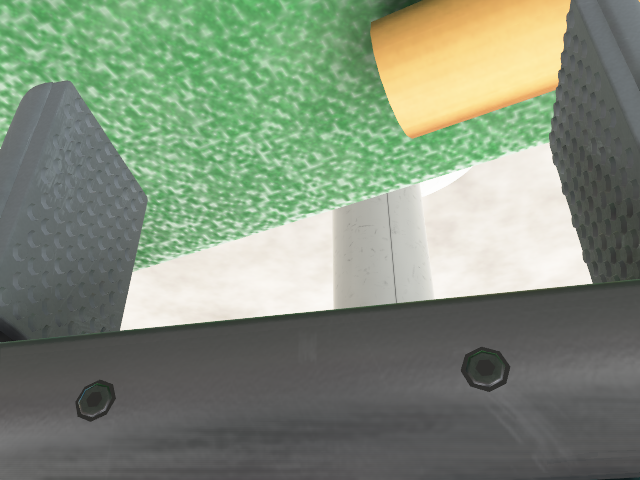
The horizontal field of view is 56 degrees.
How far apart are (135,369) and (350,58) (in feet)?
0.813

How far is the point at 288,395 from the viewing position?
6.5cm

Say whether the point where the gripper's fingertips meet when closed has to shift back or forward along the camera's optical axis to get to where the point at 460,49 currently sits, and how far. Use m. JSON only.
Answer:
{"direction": "forward", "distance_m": 0.105}

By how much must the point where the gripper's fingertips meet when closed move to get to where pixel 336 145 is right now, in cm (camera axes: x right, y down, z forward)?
(0.9, -2.6, 21.2)

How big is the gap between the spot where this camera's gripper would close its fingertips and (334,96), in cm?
18.9

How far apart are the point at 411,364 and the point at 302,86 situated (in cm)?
26.0

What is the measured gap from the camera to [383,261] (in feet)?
3.183

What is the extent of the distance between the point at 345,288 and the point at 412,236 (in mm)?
147

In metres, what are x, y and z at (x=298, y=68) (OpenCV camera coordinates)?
(-0.011, -0.084, 0.298)

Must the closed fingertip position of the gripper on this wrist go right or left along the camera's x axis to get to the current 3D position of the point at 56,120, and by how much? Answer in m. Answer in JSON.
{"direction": "left", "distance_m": 0.050}

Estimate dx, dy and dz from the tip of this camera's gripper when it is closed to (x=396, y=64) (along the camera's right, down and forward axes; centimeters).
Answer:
(3.0, -4.3, 11.4)

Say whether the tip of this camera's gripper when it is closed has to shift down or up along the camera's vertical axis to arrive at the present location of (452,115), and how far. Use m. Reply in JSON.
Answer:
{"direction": "up", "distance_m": 0.025}

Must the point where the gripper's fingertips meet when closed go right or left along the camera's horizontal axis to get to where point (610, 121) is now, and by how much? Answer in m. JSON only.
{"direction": "right", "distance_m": 0.043}

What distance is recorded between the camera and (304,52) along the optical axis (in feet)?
0.952

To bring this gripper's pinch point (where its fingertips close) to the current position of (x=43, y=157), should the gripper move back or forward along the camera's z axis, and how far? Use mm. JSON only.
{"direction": "back", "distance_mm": 20}

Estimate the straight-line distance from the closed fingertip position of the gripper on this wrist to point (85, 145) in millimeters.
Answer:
49

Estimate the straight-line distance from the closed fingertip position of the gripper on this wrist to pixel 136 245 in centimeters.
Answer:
5.3

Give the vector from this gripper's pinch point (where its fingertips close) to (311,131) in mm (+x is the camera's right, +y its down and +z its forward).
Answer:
(-5, -32, 203)

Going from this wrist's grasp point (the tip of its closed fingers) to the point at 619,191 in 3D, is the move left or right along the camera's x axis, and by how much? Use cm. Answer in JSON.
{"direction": "right", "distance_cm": 4.5}

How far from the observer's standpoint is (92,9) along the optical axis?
27.2 centimetres
